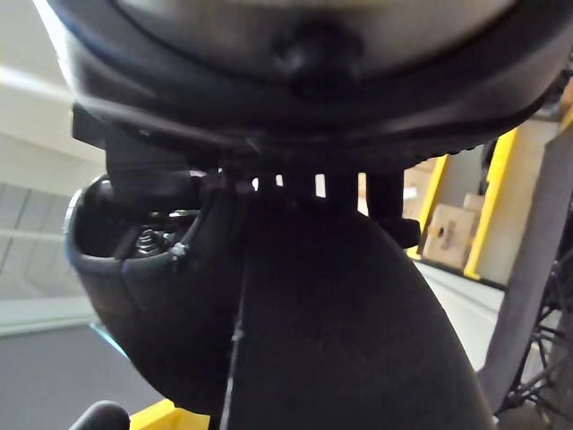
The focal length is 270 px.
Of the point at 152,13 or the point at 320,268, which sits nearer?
the point at 152,13

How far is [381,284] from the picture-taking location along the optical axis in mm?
65

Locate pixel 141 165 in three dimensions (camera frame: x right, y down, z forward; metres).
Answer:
(-0.034, -0.012, 0.061)

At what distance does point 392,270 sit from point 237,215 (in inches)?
1.60

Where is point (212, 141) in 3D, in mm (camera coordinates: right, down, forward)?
(-17, -17, 59)

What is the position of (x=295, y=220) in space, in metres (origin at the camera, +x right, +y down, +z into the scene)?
(0.001, 0.001, 0.073)

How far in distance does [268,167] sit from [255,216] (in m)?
0.013

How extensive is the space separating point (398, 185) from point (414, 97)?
0.064m

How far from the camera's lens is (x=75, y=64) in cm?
5.0

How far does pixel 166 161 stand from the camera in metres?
0.061

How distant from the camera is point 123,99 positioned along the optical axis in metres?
0.053

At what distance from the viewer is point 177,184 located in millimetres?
62

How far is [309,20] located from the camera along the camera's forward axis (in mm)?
44

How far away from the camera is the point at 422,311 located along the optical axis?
0.207 ft

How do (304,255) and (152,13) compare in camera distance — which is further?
(304,255)

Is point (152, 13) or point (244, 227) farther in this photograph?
point (244, 227)

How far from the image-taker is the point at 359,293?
2.46 inches

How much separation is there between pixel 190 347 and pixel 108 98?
0.055 metres

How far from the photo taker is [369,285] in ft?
0.211

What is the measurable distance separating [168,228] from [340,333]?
0.145 feet

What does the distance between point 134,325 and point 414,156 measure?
0.077m
